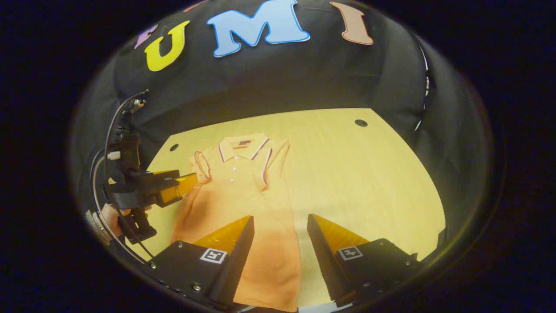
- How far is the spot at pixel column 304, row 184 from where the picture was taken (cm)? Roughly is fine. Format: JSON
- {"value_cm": 32}
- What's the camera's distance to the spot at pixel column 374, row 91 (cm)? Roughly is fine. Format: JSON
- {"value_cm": 46}
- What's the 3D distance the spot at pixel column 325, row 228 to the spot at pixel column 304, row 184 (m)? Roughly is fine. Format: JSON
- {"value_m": 0.21}
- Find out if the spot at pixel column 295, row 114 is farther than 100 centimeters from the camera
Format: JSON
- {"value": false}
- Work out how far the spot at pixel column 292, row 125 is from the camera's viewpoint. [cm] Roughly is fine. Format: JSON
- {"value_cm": 52}
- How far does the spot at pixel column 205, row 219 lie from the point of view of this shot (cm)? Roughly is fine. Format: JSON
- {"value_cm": 27}
